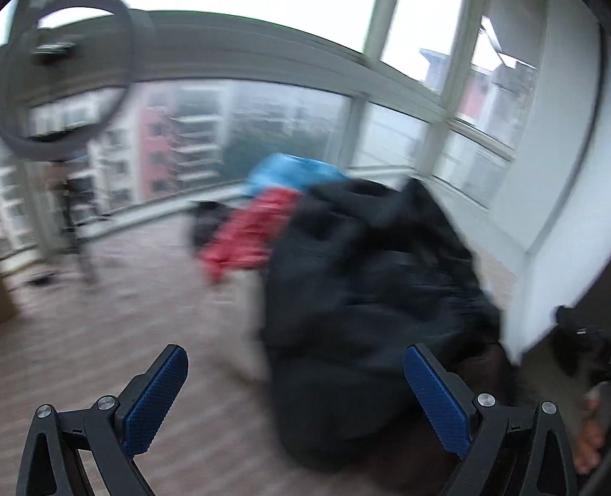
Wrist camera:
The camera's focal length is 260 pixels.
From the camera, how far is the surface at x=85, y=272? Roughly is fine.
About 35 cm
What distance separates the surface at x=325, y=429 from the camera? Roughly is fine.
About 19 cm
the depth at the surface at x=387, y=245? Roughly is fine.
About 30 cm
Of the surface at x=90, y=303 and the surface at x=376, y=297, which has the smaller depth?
The surface at x=376, y=297
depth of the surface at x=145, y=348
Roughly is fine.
About 29 cm
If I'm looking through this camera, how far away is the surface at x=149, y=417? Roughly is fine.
About 6 cm
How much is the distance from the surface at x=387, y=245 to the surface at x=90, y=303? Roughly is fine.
About 45 cm
